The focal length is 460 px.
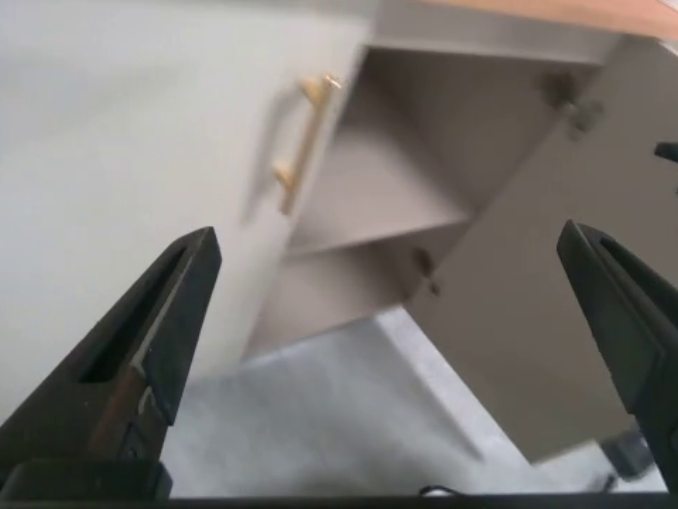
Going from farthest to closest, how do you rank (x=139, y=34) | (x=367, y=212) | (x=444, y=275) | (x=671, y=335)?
1. (x=444, y=275)
2. (x=367, y=212)
3. (x=139, y=34)
4. (x=671, y=335)

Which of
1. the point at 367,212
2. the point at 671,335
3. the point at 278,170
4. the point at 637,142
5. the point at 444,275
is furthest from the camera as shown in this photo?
the point at 444,275

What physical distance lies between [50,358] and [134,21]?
0.387 m

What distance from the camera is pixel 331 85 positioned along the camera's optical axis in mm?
335

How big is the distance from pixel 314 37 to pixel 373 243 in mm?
739

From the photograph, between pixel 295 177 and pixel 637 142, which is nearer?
pixel 295 177

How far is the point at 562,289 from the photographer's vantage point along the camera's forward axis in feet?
2.243

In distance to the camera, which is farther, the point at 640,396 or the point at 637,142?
the point at 637,142

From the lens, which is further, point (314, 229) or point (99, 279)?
point (314, 229)

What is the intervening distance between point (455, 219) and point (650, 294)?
0.676 m

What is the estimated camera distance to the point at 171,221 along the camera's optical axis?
1.283 ft

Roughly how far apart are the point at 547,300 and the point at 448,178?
26.2 cm

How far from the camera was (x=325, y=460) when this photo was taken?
0.852 metres

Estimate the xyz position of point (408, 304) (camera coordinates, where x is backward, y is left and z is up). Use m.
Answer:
(-0.964, -0.146, -0.104)

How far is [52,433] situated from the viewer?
0.225ft

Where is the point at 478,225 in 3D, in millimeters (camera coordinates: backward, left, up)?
(-772, -234, 49)

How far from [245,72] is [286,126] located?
67 mm

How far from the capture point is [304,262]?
0.938 m

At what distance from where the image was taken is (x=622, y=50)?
1.766 feet

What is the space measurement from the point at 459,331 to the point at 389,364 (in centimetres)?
20.5

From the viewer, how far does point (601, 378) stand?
0.685 metres

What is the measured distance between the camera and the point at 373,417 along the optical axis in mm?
931

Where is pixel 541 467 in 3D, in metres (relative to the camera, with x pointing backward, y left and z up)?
(-0.990, -0.446, -0.468)
